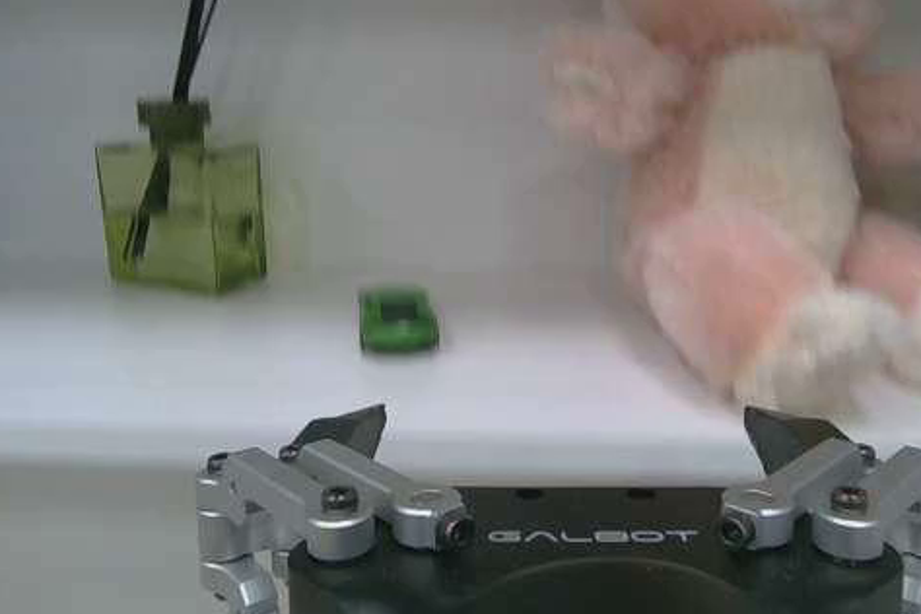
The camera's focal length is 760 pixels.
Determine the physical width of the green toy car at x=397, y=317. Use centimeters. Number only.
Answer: 3.9
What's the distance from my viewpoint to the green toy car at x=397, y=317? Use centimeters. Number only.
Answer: 38.0
